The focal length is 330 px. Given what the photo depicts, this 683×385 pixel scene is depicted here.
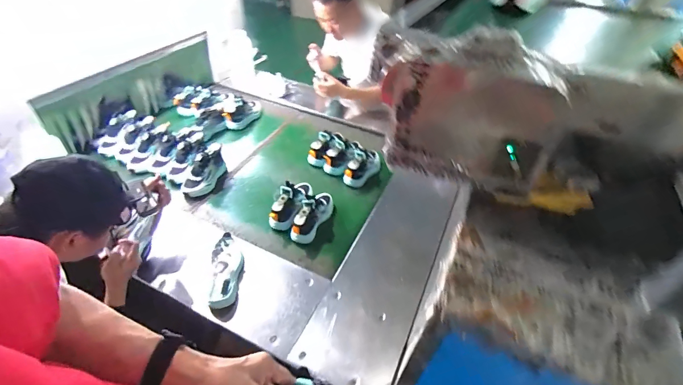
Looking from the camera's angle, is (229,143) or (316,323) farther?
(229,143)

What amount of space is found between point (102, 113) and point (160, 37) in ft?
1.659

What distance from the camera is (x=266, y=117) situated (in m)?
1.600

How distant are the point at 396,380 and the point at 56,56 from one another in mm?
1901

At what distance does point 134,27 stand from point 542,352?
1.915 m

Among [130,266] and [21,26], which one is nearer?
[130,266]

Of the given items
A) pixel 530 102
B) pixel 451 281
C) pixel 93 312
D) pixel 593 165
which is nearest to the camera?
pixel 93 312

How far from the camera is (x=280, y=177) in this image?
4.390 feet

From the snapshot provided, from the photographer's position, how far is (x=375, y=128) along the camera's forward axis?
1.587m

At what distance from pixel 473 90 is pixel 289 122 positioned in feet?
3.255

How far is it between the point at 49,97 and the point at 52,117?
0.161 m

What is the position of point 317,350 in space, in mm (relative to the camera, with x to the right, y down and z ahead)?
(-58, 385, 812)

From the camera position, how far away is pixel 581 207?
579mm

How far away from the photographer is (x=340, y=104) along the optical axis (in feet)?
5.719

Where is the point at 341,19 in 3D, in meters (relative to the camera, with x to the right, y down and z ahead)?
(0.001, -0.729, 1.401)

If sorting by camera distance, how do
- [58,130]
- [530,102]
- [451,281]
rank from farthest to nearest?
1. [58,130]
2. [530,102]
3. [451,281]

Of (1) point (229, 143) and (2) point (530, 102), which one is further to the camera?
(1) point (229, 143)

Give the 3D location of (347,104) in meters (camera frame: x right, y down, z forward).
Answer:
(0.032, -0.475, 1.801)

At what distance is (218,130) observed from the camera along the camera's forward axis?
1.484m

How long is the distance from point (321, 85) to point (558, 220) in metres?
1.147

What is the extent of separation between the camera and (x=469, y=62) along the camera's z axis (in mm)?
515

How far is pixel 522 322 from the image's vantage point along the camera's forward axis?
0.443 m

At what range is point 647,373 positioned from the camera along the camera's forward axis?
0.411m
